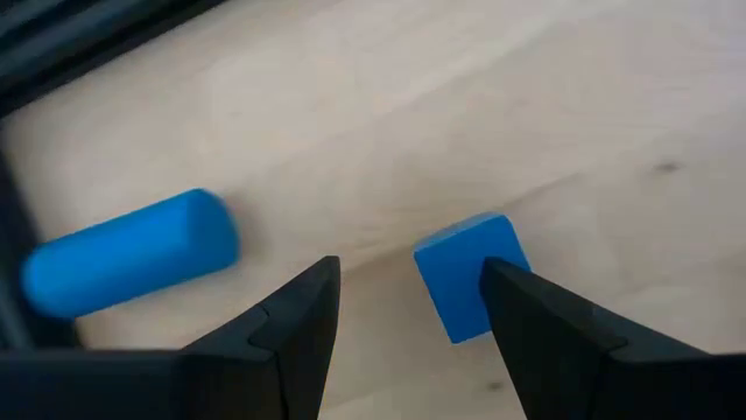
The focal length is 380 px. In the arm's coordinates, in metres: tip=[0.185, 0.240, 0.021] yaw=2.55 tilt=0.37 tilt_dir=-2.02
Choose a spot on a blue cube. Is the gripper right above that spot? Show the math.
Blue cube: pixel (469, 274)
Spot straight below the gripper: (408, 268)
Gap right in the image: about 0.017 m
Gap up in the image: about 0.002 m
Image right, in the arm's axes = (cos(yaw), sin(yaw)) = (cos(2.55), sin(2.55)) = (-0.830, 0.558)
Image up, in the arm's axes = (-sin(yaw), cos(yaw)) = (-0.558, -0.830)
Move = gap right * image right + gap up * image up = 0.017 * (-0.830, 0.558) + 0.002 * (-0.558, -0.830) = (-0.015, 0.008) m
New position = tip + move = (0.185, 0.240) + (-0.015, 0.008) = (0.170, 0.248) m
Distance to move = sqrt((-0.015)^2 + 0.008^2) = 0.017 m
Lined up (within 0.02 m)? 0.017 < 0.02, so yes
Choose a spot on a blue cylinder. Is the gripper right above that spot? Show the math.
Blue cylinder: pixel (129, 256)
Spot straight below the gripper: (408, 268)
Gap right in the image: about -0.089 m
Gap up in the image: about 0.007 m
Image right, in the arm's axes = (cos(yaw), sin(yaw)) = (cos(2.55), sin(2.55)) = (-0.830, 0.558)
Image up, in the arm's axes = (-sin(yaw), cos(yaw)) = (-0.558, -0.830)
Move = gap right * image right + gap up * image up = -0.089 * (-0.830, 0.558) + 0.007 * (-0.558, -0.830) = (0.070, -0.055) m
New position = tip + move = (0.185, 0.240) + (0.070, -0.055) = (0.255, 0.185) m
Distance to move = sqrt(0.070^2 + (-0.055)^2) = 0.089 m
Lined up (within 0.02 m)? 0.089 >= 0.02, so no
